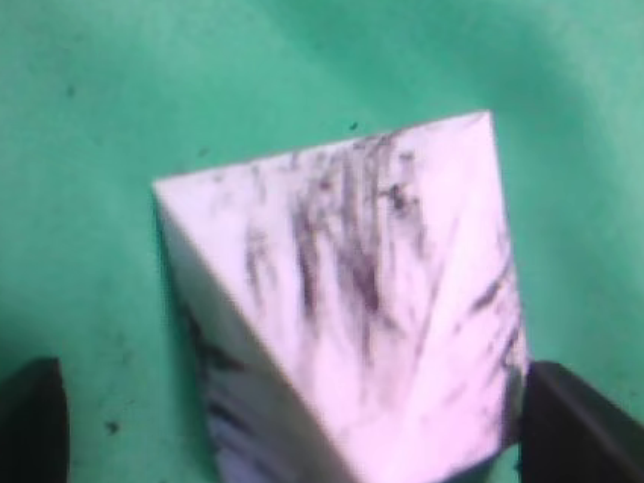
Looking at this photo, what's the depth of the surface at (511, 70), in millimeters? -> Along the camera's viewing axis, the surface at (511, 70) is 129 mm out.
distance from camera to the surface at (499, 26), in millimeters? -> The surface at (499, 26) sits 127 mm from the camera.
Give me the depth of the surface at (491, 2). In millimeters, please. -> The z-distance from the camera to the surface at (491, 2) is 126 mm.
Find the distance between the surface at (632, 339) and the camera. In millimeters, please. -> Relative to the camera, the surface at (632, 339) sits at a depth of 140 mm.
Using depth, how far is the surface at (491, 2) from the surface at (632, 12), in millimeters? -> The real-world distance between the surface at (491, 2) and the surface at (632, 12) is approximately 24 mm.
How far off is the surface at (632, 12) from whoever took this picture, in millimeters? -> From the lens, the surface at (632, 12) is about 127 mm away.
